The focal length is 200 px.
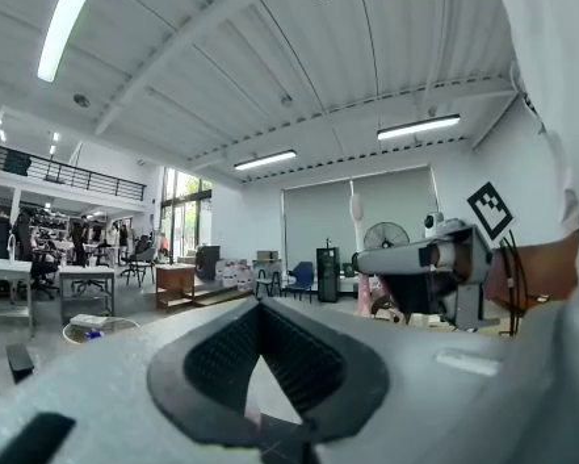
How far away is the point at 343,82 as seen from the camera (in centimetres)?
191.8

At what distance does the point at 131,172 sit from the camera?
4.28 metres

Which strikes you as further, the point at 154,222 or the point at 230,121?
the point at 154,222

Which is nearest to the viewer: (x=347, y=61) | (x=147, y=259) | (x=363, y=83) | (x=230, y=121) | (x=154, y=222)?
(x=347, y=61)

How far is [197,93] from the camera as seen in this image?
1828 mm

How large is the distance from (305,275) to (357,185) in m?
2.37

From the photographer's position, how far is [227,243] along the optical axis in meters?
5.39

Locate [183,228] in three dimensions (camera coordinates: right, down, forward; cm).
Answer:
(-279.4, -5.0, 477.2)

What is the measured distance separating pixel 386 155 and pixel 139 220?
653.5cm

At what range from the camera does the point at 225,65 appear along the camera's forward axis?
4.887 ft

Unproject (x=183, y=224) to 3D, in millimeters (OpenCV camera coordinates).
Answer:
(-2798, -157, 4770)

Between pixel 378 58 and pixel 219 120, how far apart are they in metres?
2.18

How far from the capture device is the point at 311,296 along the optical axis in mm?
4191

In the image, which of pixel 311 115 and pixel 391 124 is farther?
pixel 391 124

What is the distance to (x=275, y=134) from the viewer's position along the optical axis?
2.88 m

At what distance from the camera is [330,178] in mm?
4563

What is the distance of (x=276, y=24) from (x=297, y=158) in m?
2.98

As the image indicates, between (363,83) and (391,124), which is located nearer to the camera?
(363,83)

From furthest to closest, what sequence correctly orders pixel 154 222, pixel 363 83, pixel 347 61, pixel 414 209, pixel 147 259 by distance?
1. pixel 154 222
2. pixel 414 209
3. pixel 147 259
4. pixel 363 83
5. pixel 347 61

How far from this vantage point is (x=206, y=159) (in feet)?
11.23

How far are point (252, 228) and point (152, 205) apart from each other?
2860mm

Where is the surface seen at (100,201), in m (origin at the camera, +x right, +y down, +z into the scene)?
(-5.110, -0.673, 3.890)

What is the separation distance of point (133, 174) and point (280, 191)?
13.739ft
